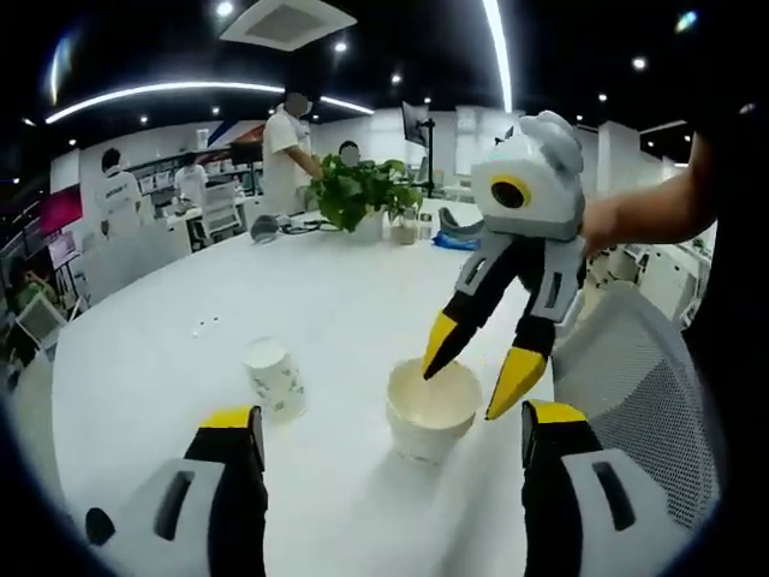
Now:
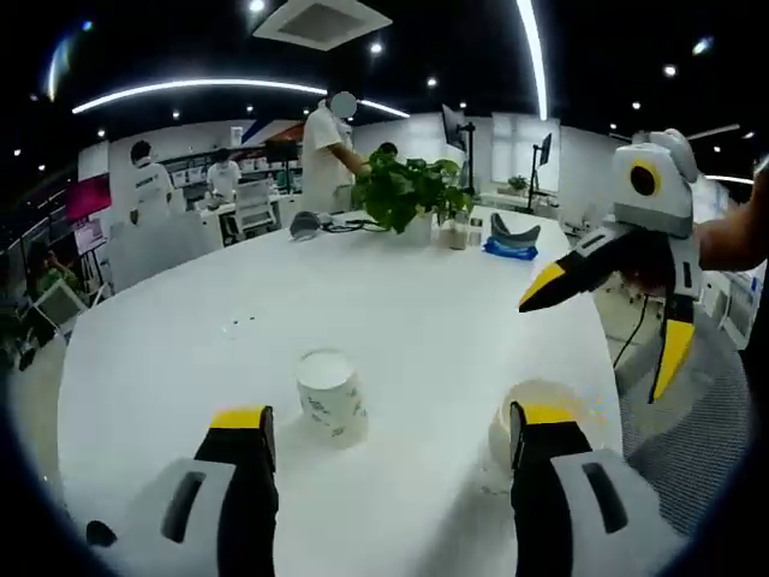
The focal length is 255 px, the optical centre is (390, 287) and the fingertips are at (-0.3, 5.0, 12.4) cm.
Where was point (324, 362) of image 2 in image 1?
[265, 346]
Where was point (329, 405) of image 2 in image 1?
[269, 382]
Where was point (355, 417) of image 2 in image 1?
[291, 393]
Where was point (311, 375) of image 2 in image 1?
[254, 358]
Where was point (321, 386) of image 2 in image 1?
[260, 365]
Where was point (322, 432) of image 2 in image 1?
[267, 407]
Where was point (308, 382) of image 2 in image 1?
[250, 363]
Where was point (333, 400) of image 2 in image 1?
[271, 378]
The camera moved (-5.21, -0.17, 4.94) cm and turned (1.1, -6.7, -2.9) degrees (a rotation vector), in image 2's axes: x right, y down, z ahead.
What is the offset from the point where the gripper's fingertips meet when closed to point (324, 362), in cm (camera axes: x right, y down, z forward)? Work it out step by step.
In image 1: (265, 346)
Lens distortion: too large to triangulate
Estimated depth ≈ 21.3 cm
Right of the camera ≈ -5.9 cm
Down from the camera ≈ 6.6 cm
From the fingertips = (right, down, depth) - fingertips = (-5.9, 6.6, 21.3) - (-0.3, 5.0, 12.4) = (-5.6, 1.6, 8.9) cm
Between the fingers? no
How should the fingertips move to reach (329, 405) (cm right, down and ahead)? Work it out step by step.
In image 1: (269, 382)
Lens distortion: too large to triangulate
Estimated depth ≈ 18.8 cm
Right of the camera ≈ -4.9 cm
Down from the camera ≈ 9.6 cm
From the fingertips = (right, down, depth) - fingertips = (-4.9, 9.6, 18.8) - (-0.3, 5.0, 12.4) = (-4.6, 4.6, 6.4) cm
Between the fingers? no
